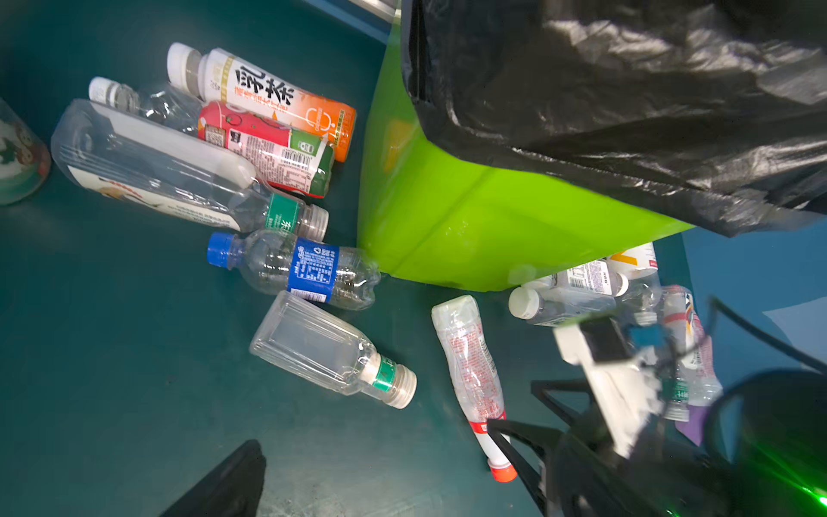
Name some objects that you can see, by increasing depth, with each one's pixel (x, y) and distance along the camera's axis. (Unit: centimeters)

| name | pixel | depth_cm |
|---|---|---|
| black plastic bag | [712, 116] | 11.6 |
| clear plastic bottle | [109, 151] | 22.5 |
| green trash bin | [427, 214] | 22.7 |
| clear plastic bottle | [296, 336] | 24.9 |
| clear plastic bottle | [272, 261] | 26.4 |
| clear plastic bottle | [170, 107] | 26.6 |
| orange milk tea bottle | [219, 75] | 28.8 |
| clear plastic bottle | [457, 322] | 31.2 |
| clear plastic bottle | [552, 300] | 39.2 |
| clear plastic bottle | [641, 300] | 46.5 |

